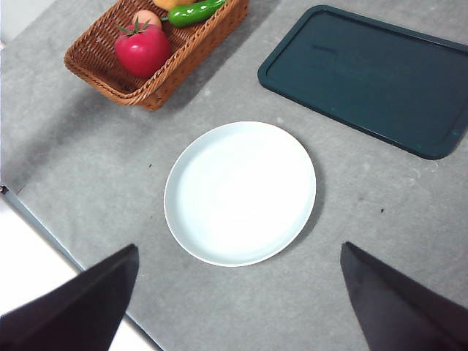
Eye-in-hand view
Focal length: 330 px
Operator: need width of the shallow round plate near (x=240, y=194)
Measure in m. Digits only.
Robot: 0.185
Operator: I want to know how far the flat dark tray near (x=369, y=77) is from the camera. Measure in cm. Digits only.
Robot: 43.0
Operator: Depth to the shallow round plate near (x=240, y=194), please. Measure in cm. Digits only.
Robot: 40.3
